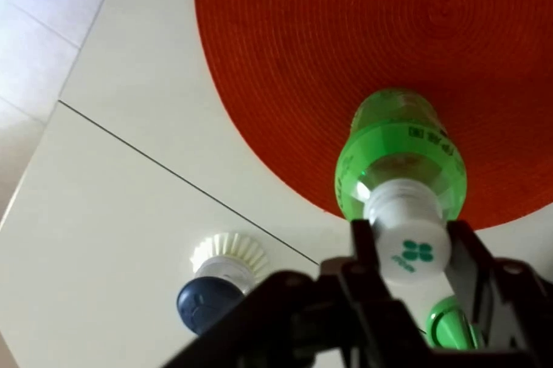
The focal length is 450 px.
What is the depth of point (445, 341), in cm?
41.8
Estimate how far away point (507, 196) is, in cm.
38.3
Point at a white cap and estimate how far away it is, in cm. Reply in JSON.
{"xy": [401, 210], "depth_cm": 16.9}
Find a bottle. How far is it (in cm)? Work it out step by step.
Location: (399, 167)
Opposite edges: (347, 218), (458, 153)
Apparent size = sqrt((458 - 347)**2 + (218 - 153)**2) = 129 px
Physical size ~ 6.1 cm
Distance from the camera = focal length * physical size / apparent size = 450 * 6.1 / 129 = 21.3 cm
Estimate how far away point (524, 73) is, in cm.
34.3
